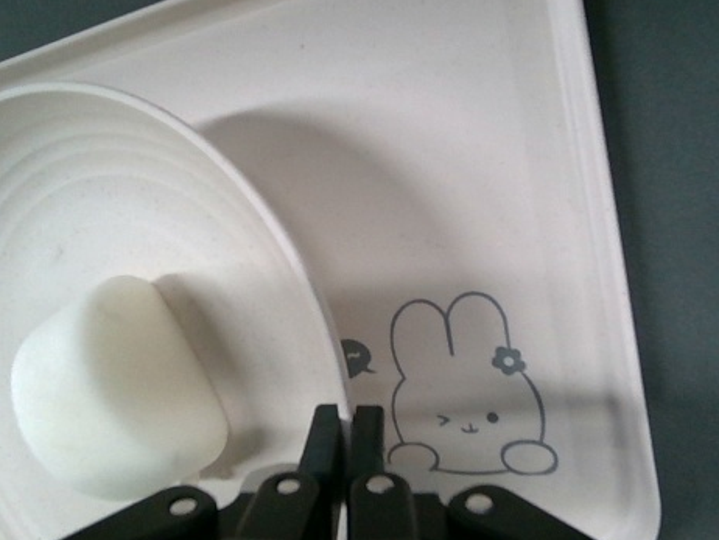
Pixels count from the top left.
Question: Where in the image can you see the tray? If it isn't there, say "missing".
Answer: x=498, y=171

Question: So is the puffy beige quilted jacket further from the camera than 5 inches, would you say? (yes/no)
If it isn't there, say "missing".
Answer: missing

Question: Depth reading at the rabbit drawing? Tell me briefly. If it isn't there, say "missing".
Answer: The scene depth at the rabbit drawing is 8.1 inches.

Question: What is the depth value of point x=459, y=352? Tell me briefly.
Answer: The camera is separated from point x=459, y=352 by 8.1 inches.

